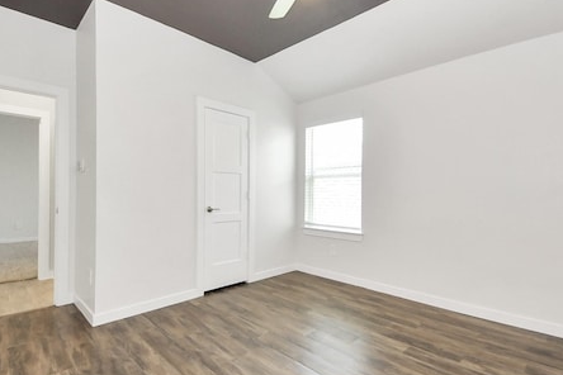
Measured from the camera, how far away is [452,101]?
3008mm

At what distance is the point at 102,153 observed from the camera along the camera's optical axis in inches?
104

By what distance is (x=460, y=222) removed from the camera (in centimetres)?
292

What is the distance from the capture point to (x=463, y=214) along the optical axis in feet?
9.55

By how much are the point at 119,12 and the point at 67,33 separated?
2.45 ft

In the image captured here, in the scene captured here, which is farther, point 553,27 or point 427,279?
point 427,279

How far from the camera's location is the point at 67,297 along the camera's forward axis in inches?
120

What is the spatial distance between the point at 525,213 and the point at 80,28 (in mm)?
4341

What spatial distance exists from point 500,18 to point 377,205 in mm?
1983

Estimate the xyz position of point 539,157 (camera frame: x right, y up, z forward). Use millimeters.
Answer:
(2096, 238, 2521)

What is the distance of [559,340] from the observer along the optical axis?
2353 mm

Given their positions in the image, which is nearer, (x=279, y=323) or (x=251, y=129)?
(x=279, y=323)

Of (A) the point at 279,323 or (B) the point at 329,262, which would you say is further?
(B) the point at 329,262

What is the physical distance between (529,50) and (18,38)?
14.5 feet

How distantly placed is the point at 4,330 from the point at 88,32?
2.59 m

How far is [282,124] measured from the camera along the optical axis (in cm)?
428

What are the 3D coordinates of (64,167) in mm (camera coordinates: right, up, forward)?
(-2125, 188, 3055)

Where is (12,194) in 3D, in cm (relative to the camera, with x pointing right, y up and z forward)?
(-579, -16, 671)

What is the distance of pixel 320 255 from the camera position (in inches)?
162

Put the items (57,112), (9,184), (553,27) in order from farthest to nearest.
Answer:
(9,184) → (57,112) → (553,27)

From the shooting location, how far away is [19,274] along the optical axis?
4.03 m

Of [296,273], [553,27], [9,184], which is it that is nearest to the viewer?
[553,27]

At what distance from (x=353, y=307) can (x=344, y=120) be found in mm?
2208
